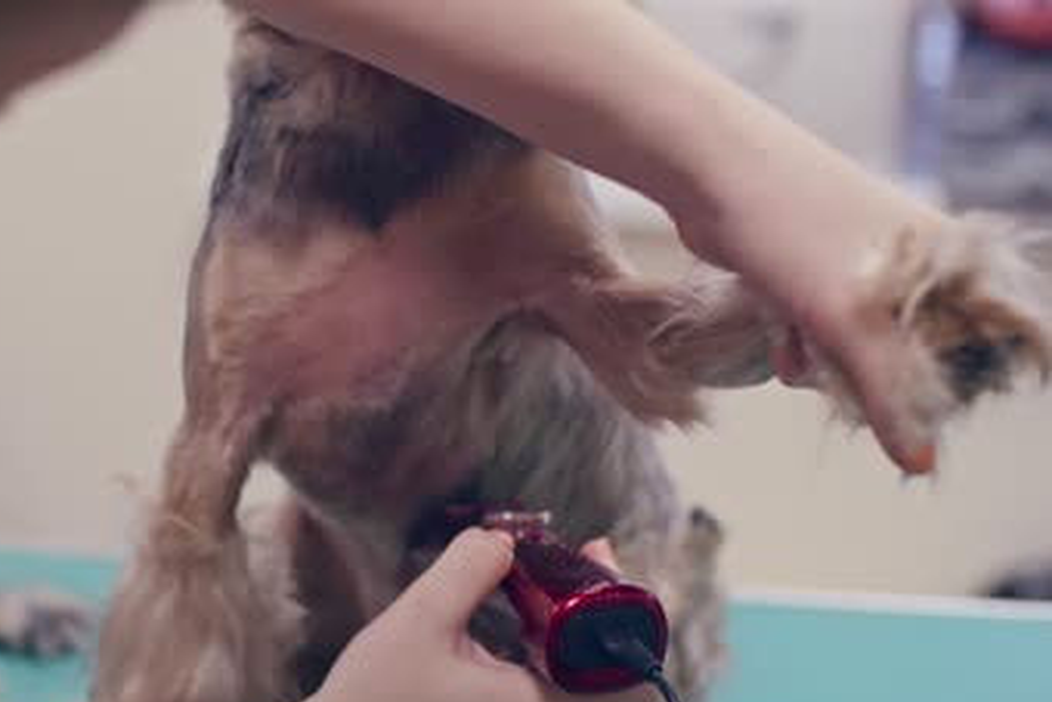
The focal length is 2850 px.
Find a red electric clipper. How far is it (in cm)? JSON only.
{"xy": [573, 607], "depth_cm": 121.1}
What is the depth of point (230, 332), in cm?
136.5
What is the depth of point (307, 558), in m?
1.489
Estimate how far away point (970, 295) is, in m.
1.120
